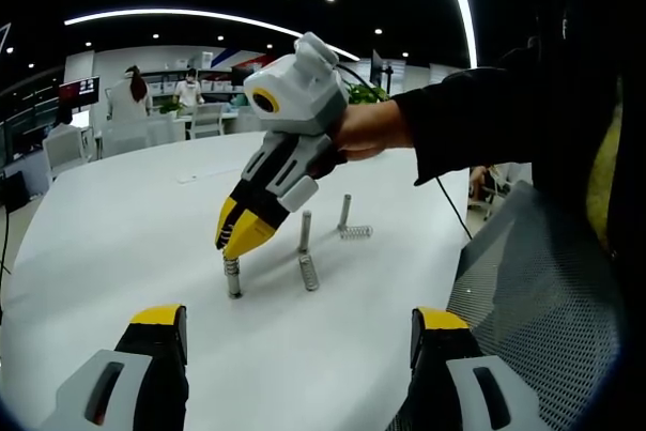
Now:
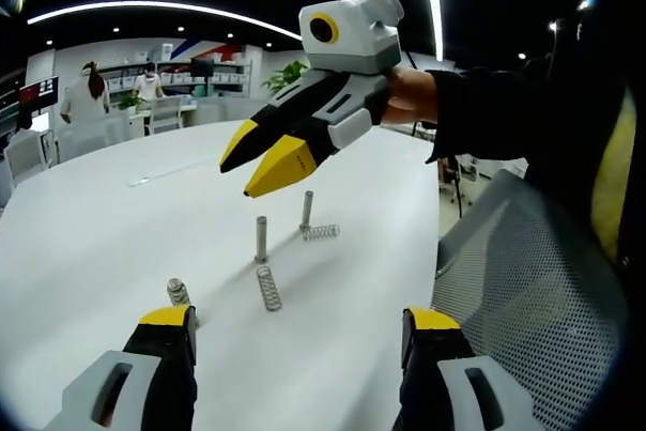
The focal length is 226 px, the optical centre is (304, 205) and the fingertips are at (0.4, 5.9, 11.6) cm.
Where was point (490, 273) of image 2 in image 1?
[503, 276]
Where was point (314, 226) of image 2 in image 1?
[351, 226]
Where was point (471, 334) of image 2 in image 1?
[484, 332]
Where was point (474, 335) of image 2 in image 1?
[486, 330]
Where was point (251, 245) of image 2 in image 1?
[295, 238]
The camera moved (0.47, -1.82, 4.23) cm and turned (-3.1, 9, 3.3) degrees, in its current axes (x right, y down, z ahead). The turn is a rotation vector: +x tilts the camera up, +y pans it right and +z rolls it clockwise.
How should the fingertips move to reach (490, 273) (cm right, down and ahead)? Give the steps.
Same point in image 1: (503, 276)
Lens distortion: too large to triangulate
Depth by eye ≈ 17.9 cm
Right of the camera ≈ 20.6 cm
Down from the camera ≈ 7.5 cm
Offset = (right, down, depth) - fingertips = (20.6, 7.5, 17.9) - (0.4, 5.9, 11.6) = (20.2, 1.6, 6.3) cm
Between the fingers? no
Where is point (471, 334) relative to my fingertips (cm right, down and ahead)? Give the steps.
Same point in image 1: (484, 332)
Lens distortion: too large to triangulate
Depth by eye ≈ 14.7 cm
Right of the camera ≈ 16.1 cm
Down from the camera ≈ 12.4 cm
Offset = (right, down, depth) - fingertips = (16.1, 12.4, 14.7) - (0.4, 5.9, 11.6) = (15.7, 6.5, 3.1) cm
Between the fingers? no
